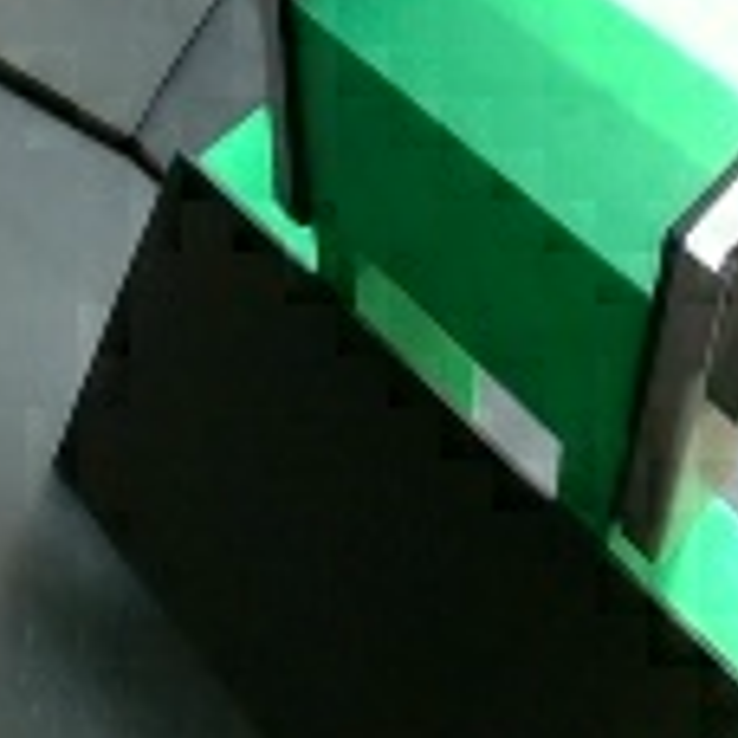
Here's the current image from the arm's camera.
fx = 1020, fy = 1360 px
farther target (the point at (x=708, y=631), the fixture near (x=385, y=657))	the point at (x=708, y=631)
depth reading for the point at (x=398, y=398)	15.0 centimetres
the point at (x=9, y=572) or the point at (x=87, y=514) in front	the point at (x=9, y=572)
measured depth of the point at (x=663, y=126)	17.1 centimetres
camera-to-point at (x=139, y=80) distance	53.1 centimetres
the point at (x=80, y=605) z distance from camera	15.4 centimetres
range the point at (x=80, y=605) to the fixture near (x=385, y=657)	4.7 centimetres
